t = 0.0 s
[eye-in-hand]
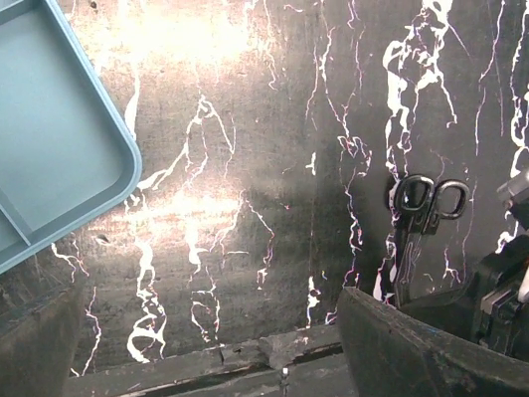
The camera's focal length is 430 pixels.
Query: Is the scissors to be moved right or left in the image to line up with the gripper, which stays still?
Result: Left
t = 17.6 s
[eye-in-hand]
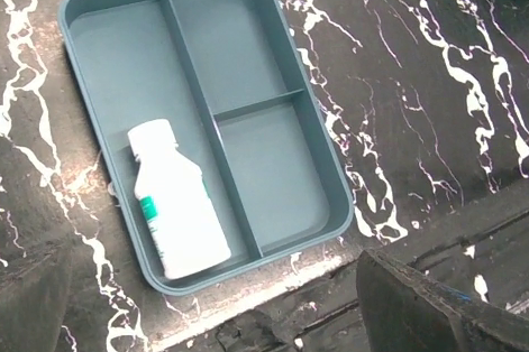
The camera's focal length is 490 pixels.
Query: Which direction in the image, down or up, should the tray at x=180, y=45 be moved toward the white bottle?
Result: Down
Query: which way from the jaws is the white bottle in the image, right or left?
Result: Left
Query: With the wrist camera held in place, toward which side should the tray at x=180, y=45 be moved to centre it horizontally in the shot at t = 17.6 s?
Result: Right
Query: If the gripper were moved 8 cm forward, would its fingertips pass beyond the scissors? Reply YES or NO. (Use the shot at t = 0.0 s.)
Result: NO
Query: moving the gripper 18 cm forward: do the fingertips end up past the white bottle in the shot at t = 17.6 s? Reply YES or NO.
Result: YES
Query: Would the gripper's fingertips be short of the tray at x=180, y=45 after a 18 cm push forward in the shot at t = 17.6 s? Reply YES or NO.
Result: YES
